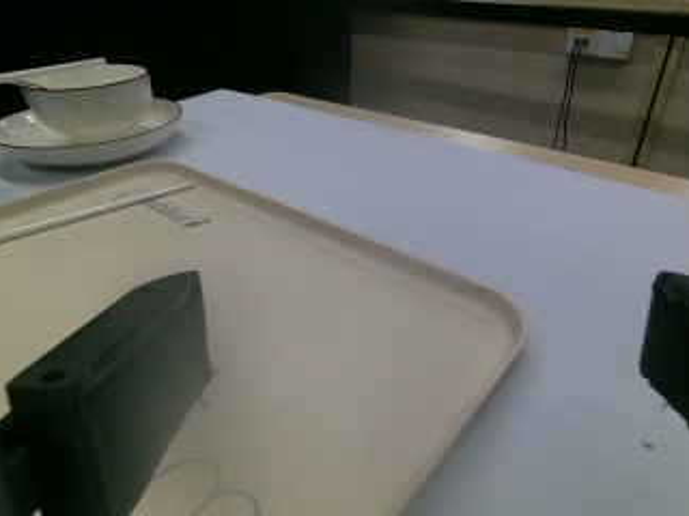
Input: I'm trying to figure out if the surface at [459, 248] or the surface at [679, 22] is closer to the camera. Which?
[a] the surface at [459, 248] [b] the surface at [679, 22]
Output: a
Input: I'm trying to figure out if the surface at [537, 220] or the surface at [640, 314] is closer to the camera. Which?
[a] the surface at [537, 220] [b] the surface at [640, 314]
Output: b
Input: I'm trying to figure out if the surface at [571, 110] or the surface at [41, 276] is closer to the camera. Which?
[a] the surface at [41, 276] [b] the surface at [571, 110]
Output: a
